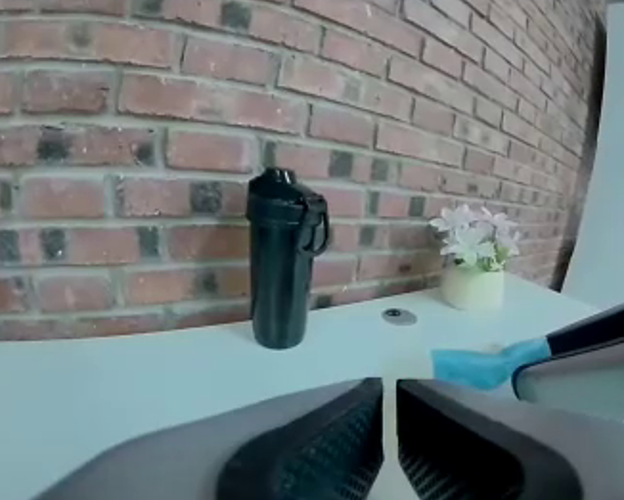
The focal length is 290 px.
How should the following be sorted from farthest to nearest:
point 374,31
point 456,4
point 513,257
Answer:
point 513,257, point 456,4, point 374,31

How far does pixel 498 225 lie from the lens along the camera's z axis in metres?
0.443

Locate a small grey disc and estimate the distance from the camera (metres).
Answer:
(399,317), 0.444 metres

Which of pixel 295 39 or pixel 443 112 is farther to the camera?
pixel 443 112

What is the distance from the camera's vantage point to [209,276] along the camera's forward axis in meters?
0.399

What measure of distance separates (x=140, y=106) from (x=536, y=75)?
2.939ft

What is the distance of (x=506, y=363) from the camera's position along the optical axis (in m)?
0.122

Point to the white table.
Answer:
(52, 389)

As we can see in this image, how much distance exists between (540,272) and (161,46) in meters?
1.261

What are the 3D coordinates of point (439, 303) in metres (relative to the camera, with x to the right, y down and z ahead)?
(0.232, 0.102, 0.493)

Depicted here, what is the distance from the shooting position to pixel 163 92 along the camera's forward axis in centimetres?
30.6

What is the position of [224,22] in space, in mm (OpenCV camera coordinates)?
(-119, -273, 302)

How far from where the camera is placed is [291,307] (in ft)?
1.119

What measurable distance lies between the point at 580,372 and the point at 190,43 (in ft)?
1.470

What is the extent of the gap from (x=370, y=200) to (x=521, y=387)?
1.267ft

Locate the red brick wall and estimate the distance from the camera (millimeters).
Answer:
(150, 43), 280 millimeters

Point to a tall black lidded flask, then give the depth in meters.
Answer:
(280, 259), 0.315 meters

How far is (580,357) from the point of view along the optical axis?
86 mm

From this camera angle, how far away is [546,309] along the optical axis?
18.51 inches

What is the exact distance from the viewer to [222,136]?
0.350m
